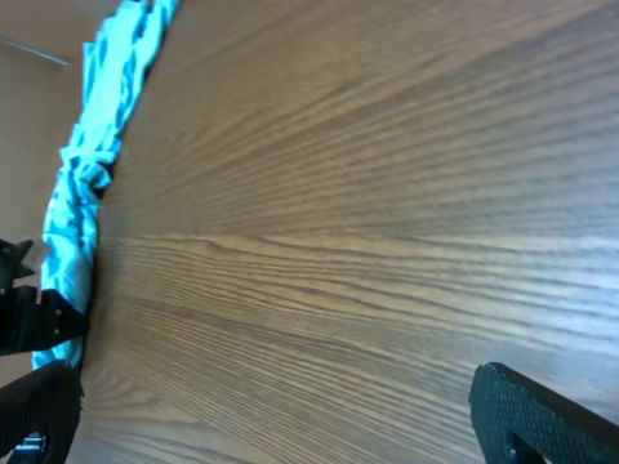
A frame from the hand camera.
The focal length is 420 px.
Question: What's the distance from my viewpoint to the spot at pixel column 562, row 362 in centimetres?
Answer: Roughly 20.2 centimeters.

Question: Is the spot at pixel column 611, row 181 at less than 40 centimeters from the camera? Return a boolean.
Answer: True

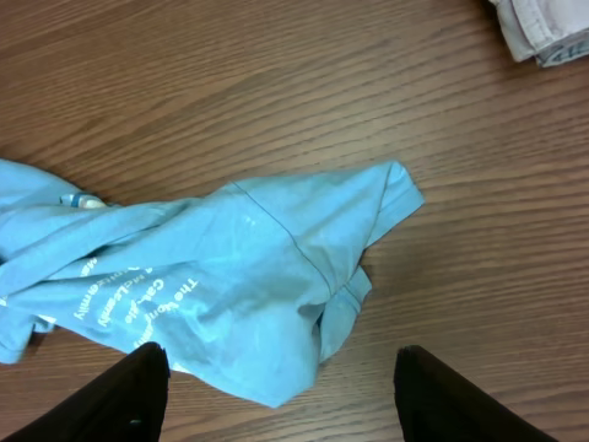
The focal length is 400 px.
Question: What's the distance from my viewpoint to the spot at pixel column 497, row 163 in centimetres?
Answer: Roughly 30.2 centimeters.

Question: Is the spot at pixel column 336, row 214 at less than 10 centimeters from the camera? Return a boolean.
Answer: False

